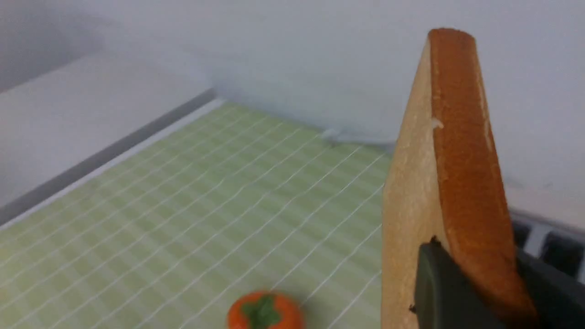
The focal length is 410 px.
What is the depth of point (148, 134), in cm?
90.8
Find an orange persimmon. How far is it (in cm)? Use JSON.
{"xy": [265, 310], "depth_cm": 49.7}
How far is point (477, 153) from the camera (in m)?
0.128
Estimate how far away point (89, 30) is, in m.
1.162
